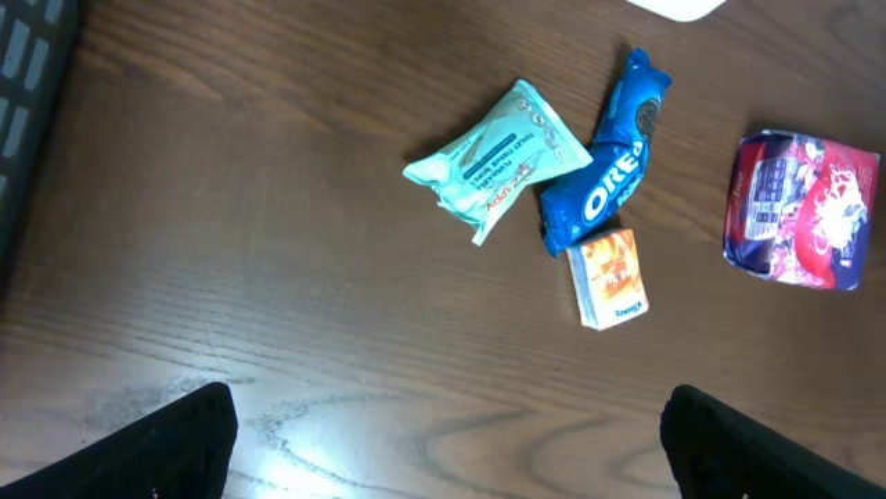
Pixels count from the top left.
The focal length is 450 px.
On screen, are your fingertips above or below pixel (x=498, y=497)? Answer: above
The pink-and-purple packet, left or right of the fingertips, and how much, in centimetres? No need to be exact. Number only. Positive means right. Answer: +31
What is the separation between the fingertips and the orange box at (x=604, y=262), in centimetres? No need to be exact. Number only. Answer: 30
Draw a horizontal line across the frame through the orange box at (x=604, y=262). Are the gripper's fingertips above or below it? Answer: below
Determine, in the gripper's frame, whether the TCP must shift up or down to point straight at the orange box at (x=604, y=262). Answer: down
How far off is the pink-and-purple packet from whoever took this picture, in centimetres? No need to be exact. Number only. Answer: 39
